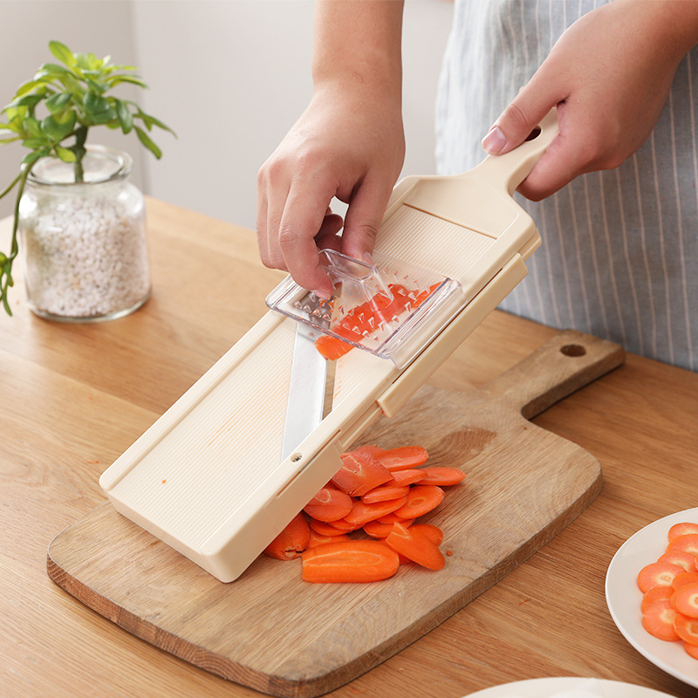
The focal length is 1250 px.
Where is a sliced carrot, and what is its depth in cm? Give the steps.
Position in the image: (350, 562)
Opposite edges: (303, 565), (399, 559)
Apparent size = sqrt((399 - 303)^2 + (565 - 559)^2) = 96 px
Physical size: about 5.2 cm
Distance = focal length * physical size / apparent size = 1250 * 5.2 / 96 = 67.7 cm
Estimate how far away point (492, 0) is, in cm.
90.1
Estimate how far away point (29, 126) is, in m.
0.858
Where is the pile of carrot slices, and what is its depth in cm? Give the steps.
Position in the image: (369, 517)
Opposite edges: (280, 559), (458, 468)
Apparent size = sqrt((458 - 280)^2 + (559 - 468)^2) = 200 px
Physical size: about 11.4 cm
Distance = focal length * physical size / apparent size = 1250 * 11.4 / 200 = 71.2 cm
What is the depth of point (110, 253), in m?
0.898
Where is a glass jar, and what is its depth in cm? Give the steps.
Position in the image: (85, 238)
Opposite edges: (86, 320), (88, 147)
Apparent size = sqrt((88 - 86)^2 + (320 - 147)^2) = 173 px
Physical size: about 12.4 cm
Distance = focal length * physical size / apparent size = 1250 * 12.4 / 173 = 89.6 cm
